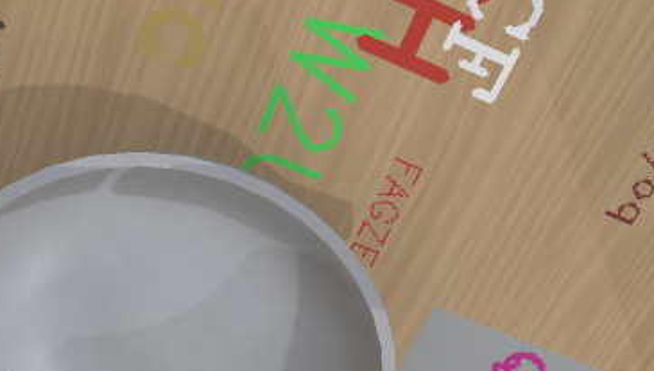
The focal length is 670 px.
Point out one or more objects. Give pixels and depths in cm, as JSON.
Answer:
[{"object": "bowl", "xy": [162, 352], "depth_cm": 18.1}]

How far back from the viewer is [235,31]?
6.17 inches

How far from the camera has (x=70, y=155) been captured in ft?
0.54

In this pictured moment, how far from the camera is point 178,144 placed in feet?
0.54

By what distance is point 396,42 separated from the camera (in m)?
0.16

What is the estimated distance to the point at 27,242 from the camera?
0.16 m
